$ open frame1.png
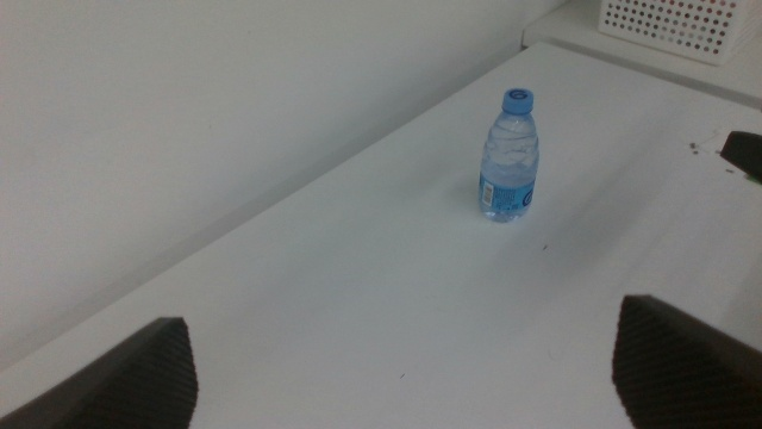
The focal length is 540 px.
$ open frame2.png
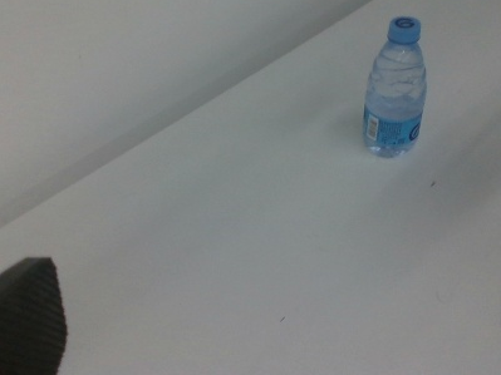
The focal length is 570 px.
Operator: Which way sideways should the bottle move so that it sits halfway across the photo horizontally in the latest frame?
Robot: left
